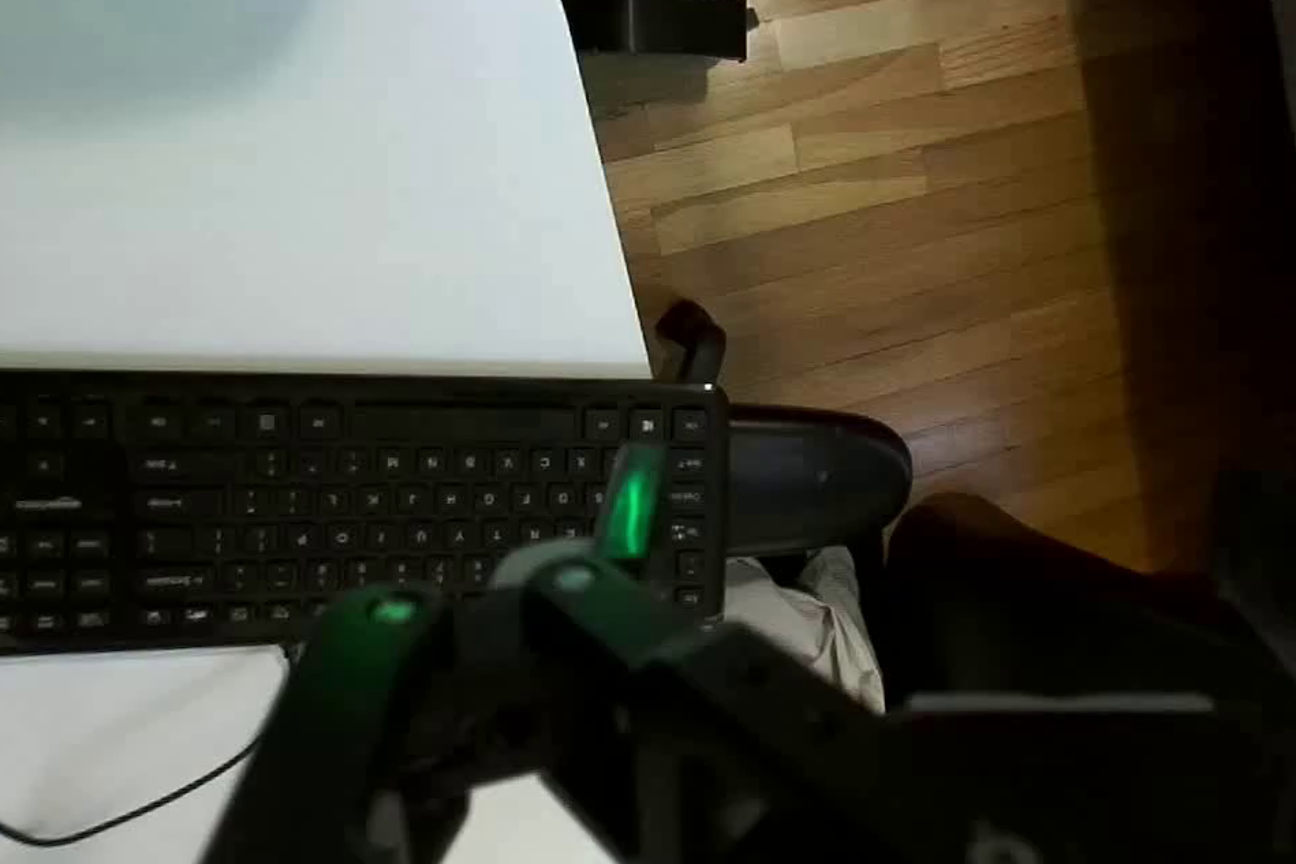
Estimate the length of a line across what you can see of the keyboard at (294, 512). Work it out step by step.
Actual size ≈ 13.5 cm
Edge pixels: (294, 376), (294, 639)
Apparent size = 639 - 376 = 263 px
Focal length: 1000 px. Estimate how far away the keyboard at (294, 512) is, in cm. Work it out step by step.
Depth = focal length * actual size / apparent size = 1000 * 13.5 / 263 = 51.3 cm
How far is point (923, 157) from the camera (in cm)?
132.7
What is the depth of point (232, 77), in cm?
47.8
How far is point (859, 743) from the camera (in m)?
0.08
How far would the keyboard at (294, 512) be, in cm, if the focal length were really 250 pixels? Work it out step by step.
Depth = focal length * actual size / apparent size = 250 * 13.5 / 263 = 12.8 cm
